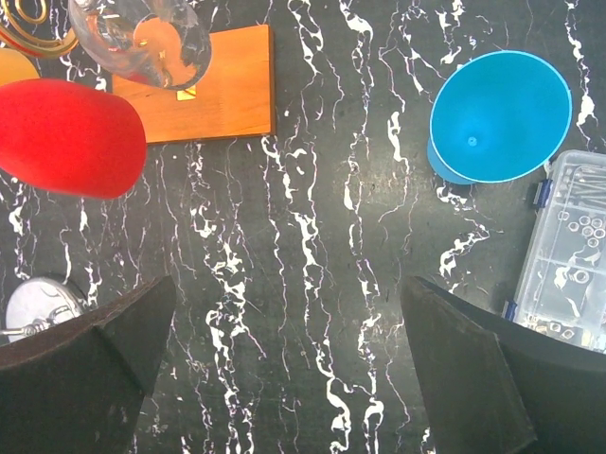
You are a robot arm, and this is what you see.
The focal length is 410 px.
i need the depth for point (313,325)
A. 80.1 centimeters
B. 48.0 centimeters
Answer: B.
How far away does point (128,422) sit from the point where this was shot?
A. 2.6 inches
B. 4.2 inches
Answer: B.
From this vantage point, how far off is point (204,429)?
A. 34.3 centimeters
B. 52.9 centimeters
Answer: B.
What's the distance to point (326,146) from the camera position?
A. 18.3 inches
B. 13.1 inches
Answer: A.
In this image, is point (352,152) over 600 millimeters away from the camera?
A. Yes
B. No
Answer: B.
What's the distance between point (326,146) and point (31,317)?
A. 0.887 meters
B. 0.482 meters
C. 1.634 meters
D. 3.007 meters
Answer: B.
